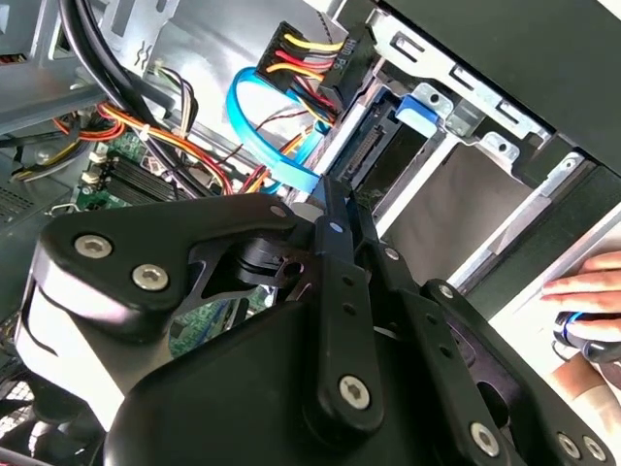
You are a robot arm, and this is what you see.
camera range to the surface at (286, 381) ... 7 centimeters.
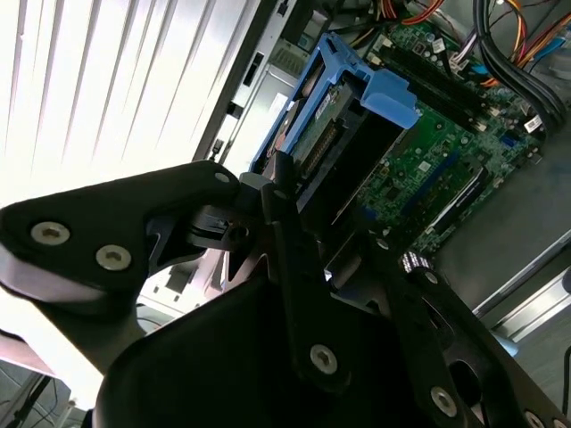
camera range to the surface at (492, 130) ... 43 centimeters.
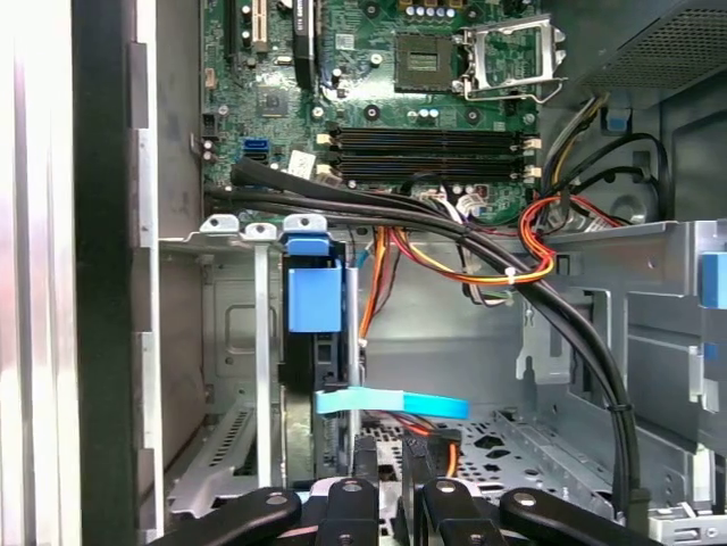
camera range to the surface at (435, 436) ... 20 centimeters.
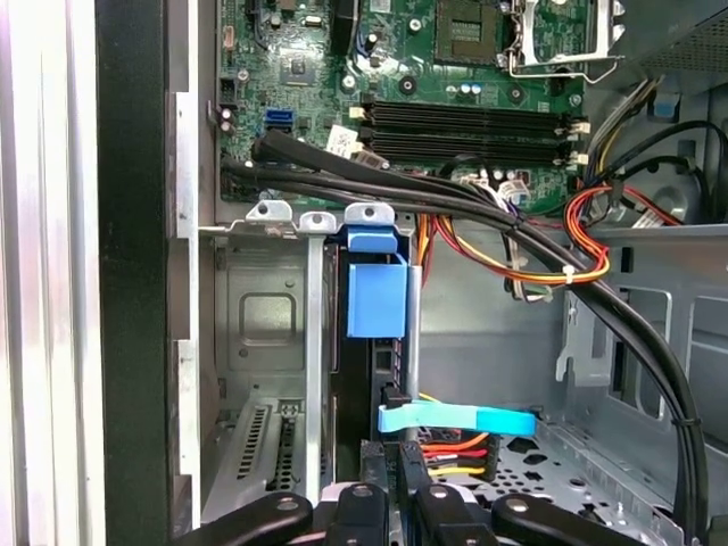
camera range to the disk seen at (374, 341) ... 16 centimeters.
